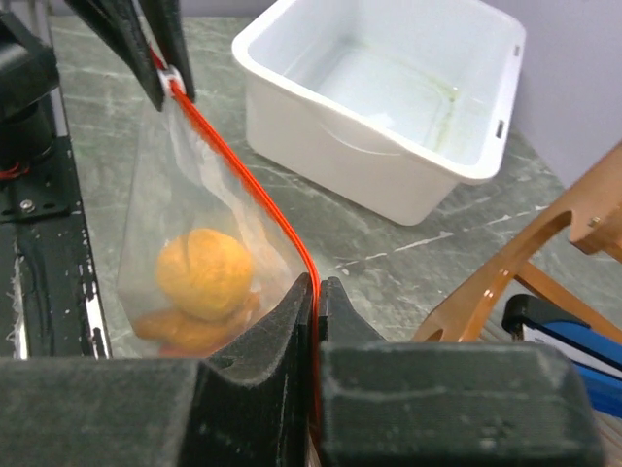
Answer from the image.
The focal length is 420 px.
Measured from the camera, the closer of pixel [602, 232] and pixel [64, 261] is pixel [602, 232].
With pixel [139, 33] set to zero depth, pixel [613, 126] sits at forty-one centimetres.
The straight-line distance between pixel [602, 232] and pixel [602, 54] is fifty-seven centimetres.
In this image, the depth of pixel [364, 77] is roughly seventy-two centimetres.
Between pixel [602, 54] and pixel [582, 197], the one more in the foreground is pixel [582, 197].
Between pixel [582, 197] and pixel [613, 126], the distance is forty-eight centimetres.
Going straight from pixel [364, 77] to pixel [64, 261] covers fifty-three centimetres.
